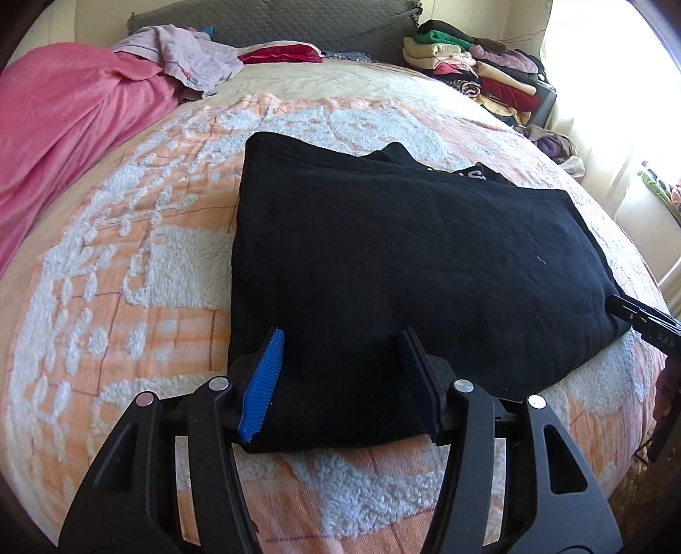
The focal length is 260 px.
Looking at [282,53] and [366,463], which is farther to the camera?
[282,53]

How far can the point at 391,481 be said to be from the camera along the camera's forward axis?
91 mm

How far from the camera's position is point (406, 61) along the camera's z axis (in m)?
1.381

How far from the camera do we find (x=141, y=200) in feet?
0.649

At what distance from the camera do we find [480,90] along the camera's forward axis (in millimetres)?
1189

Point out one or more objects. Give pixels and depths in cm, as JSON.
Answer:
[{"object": "black cloth", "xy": [403, 264], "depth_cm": 14.3}]

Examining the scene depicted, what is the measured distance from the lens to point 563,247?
0.601ft

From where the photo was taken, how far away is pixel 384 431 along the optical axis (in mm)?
99

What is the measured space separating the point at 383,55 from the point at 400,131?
1.682 meters

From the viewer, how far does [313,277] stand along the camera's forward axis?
0.133 meters

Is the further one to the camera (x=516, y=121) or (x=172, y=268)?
(x=516, y=121)

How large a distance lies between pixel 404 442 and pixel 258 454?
0.069 metres

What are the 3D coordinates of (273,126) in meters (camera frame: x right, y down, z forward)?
(-0.096, -0.210, 0.331)

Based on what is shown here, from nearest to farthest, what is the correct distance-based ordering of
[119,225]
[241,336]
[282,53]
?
[241,336], [119,225], [282,53]

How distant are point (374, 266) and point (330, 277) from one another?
2.5 cm

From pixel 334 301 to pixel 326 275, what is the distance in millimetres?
16

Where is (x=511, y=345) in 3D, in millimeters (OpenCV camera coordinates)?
(94, 40, 118)

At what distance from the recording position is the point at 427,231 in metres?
0.162
